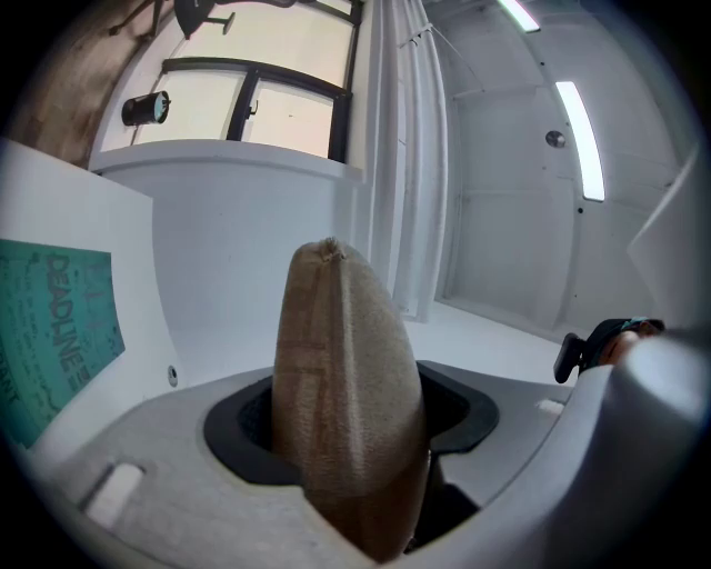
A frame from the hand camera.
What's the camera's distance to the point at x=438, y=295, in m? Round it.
Estimated at 2.08 m.
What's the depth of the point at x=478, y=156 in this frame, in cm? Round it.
Estimated at 160 cm.
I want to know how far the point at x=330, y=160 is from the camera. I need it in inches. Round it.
39 in.
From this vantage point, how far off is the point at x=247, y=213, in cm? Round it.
It's about 82 cm away.
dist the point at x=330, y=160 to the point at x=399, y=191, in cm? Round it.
Straight line: 55 cm.
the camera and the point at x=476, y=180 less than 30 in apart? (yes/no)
no
